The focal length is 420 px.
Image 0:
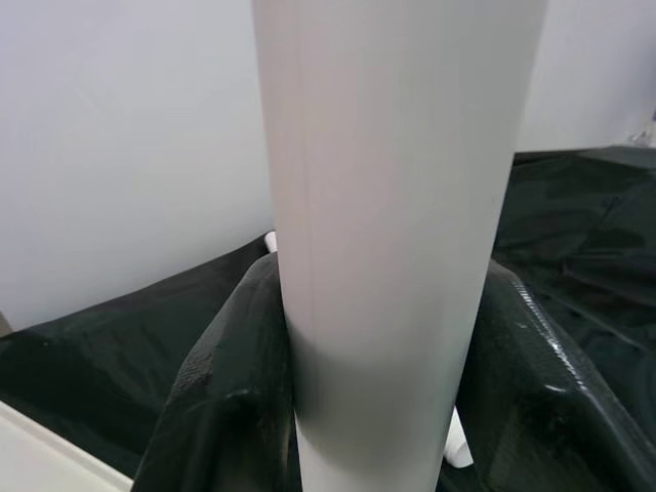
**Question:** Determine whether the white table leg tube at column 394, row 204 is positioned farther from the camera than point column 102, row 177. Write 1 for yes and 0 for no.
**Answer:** 0

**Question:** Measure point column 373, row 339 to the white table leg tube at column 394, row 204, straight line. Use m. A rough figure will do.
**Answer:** About 0.02 m apart.

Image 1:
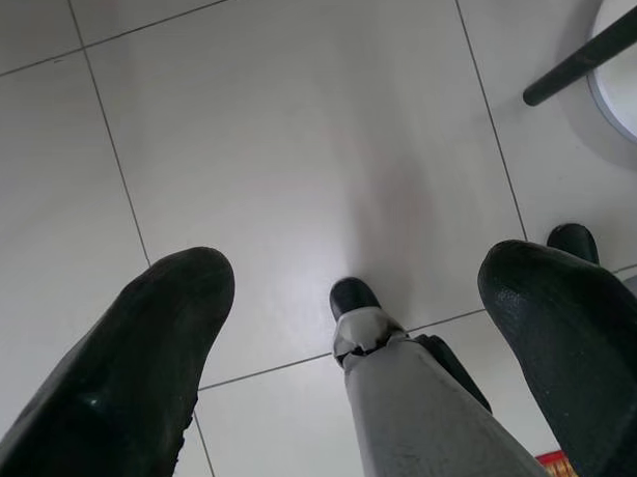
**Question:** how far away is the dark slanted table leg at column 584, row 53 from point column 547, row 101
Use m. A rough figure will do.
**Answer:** Straight line: 0.17 m.

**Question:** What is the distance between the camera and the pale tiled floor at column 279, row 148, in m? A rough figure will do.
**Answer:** The camera is 0.64 m from the pale tiled floor at column 279, row 148.

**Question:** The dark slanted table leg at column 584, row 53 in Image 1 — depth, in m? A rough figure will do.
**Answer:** Roughly 0.46 m.

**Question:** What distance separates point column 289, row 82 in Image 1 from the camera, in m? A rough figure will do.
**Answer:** I'd estimate 0.64 m.

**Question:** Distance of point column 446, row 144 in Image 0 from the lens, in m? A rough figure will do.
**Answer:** Maybe 0.05 m.

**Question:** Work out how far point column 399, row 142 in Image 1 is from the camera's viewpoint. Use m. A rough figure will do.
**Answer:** Approximately 0.63 m.

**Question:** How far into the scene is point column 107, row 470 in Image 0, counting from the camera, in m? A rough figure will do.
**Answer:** The camera is 0.35 m from point column 107, row 470 in Image 0.

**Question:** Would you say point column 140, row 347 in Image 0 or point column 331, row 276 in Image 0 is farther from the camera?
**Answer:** That's point column 140, row 347 in Image 0.

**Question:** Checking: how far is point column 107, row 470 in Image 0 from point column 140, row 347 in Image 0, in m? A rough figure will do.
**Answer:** The distance is about 0.15 m.

